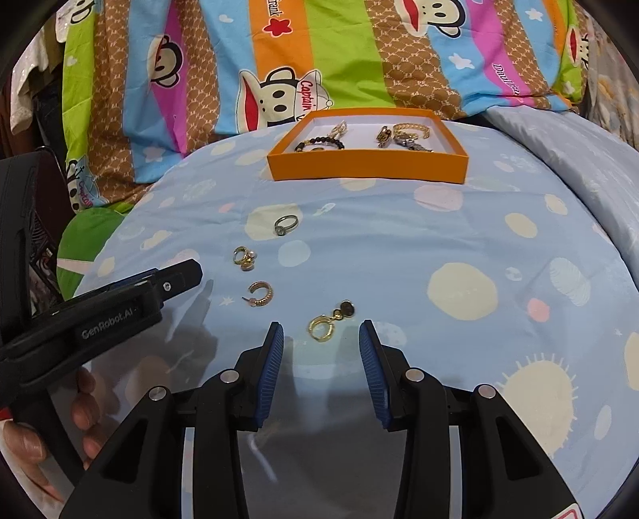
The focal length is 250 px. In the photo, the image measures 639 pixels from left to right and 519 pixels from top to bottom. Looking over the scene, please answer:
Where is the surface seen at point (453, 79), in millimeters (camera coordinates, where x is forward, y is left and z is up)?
(367, -291, 417)

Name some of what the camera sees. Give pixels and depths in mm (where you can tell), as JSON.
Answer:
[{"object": "gold drop earring", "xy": [329, 319], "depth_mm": 142}, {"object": "dark bead bracelet", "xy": [319, 141]}, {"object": "orange tray", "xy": [368, 165], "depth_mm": 228}, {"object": "paler blue sheet", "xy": [578, 159]}, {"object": "gold charm earring", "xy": [245, 257], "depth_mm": 188}, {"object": "silver ring", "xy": [286, 225]}]

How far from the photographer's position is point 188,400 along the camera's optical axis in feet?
0.225

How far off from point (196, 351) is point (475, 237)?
0.217 m

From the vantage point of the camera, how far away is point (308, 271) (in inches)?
6.71

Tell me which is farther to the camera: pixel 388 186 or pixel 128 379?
pixel 388 186

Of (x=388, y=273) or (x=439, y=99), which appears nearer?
(x=388, y=273)

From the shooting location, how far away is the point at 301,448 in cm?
9.7

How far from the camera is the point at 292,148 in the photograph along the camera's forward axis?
302mm

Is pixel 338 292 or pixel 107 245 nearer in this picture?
pixel 338 292

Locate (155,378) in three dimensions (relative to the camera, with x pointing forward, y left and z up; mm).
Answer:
(130, 114, -75)

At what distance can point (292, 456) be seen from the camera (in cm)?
9.5

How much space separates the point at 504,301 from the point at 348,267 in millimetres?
109

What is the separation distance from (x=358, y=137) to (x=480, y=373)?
0.334 m

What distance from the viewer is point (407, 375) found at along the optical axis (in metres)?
0.075

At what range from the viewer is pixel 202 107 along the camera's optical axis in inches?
19.03

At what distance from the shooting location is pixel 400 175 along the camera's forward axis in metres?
0.227

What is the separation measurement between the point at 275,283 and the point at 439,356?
114 millimetres
